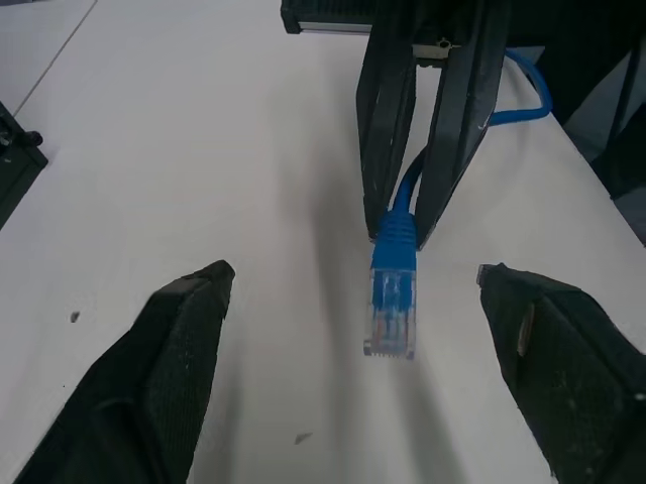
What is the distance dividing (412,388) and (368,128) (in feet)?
0.340

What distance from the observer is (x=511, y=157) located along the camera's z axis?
23.4cm

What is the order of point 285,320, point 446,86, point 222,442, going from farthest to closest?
point 285,320
point 222,442
point 446,86

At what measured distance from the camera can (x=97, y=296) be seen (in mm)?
199

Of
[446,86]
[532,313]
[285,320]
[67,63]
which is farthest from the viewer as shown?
[67,63]

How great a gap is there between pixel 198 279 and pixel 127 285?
13.5 cm

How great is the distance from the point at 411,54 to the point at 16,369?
0.691ft

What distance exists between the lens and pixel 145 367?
6.0 centimetres

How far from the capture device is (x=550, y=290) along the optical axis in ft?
0.245

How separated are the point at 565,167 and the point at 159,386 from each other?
244mm

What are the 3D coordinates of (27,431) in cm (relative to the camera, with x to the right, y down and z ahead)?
(-12.3, 7.7, 16.3)

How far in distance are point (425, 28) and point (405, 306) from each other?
75 mm

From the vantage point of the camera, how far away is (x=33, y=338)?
7.44 inches

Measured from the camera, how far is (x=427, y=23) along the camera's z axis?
10.8 cm

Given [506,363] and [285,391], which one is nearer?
[506,363]

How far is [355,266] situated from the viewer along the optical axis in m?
0.193

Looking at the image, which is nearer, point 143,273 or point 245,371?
point 245,371

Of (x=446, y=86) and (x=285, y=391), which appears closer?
(x=446, y=86)

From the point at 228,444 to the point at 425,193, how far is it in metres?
0.118

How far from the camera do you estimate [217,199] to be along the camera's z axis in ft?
0.752

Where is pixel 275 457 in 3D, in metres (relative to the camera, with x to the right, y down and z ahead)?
(-0.019, 0.079, 0.147)

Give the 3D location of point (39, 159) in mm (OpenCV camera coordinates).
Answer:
(-191, -57, 263)

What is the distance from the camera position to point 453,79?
105 millimetres
